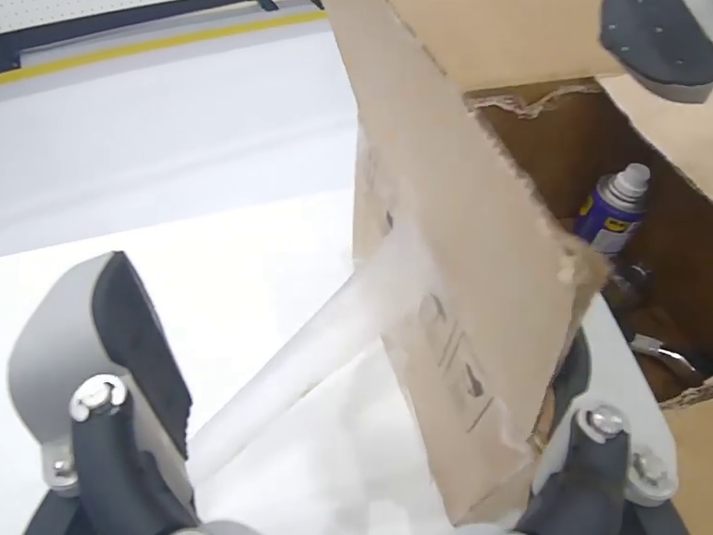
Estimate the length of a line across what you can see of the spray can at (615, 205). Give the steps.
Real span ≈ 4.1 cm
Edges: (592, 192), (641, 221)
Apparent span = √((641 - 592)² + (221 - 192)²) = 57 px
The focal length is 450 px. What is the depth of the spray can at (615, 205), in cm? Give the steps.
Depth = focal length · real span / apparent span = 450 · 4.1 / 57 = 32.4 cm
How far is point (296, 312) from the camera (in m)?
0.393
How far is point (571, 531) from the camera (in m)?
0.066
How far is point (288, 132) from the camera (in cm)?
154.4
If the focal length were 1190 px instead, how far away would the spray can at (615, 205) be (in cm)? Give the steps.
Depth = focal length · real span / apparent span = 1190 · 4.1 / 57 = 85.6 cm
